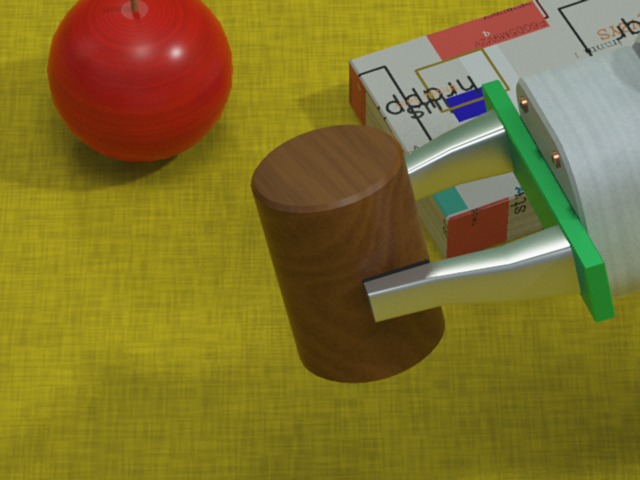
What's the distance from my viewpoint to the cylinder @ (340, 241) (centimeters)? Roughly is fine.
73
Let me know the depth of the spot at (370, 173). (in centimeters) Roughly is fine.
73
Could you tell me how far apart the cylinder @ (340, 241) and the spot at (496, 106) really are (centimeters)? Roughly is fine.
9
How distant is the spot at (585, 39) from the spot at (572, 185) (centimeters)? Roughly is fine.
26
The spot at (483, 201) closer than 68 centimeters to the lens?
No.
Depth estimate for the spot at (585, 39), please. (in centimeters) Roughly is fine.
98
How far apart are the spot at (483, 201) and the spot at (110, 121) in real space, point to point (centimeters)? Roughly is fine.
14
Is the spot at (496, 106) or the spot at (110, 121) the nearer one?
spot at (496, 106)
